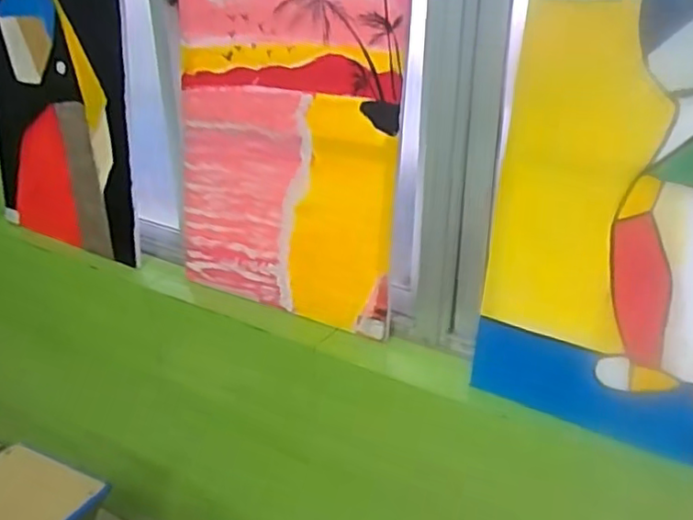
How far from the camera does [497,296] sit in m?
0.995

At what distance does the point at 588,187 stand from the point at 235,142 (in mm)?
741

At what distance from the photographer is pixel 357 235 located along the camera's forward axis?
1.177 m

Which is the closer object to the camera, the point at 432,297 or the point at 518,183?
the point at 518,183

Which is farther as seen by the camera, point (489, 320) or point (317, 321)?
point (317, 321)

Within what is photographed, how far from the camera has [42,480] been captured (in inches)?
57.54

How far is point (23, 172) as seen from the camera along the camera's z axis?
5.693 feet

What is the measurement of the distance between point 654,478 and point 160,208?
4.005ft

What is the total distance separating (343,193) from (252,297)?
35.7cm

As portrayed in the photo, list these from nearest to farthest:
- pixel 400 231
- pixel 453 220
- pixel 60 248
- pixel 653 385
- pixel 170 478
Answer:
pixel 653 385, pixel 453 220, pixel 400 231, pixel 60 248, pixel 170 478

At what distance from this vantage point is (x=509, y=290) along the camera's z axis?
3.221 ft

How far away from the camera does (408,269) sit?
4.025ft

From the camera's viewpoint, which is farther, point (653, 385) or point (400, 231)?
point (400, 231)

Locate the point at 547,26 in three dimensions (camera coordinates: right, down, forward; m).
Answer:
(0.279, -0.324, 0.860)

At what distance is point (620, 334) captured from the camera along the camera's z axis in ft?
2.919

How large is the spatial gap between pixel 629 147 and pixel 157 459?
156.6cm

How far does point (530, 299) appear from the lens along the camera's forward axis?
965 mm

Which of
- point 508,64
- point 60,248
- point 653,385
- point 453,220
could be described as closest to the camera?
point 653,385

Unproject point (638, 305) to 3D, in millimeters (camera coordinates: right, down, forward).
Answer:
(411, 64, 864)

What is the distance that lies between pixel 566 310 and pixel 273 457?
114.7cm

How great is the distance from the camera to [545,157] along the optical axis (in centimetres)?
89.9

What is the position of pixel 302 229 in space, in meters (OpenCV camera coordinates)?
(-0.085, -0.060, 1.239)

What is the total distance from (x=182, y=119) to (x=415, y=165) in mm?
558
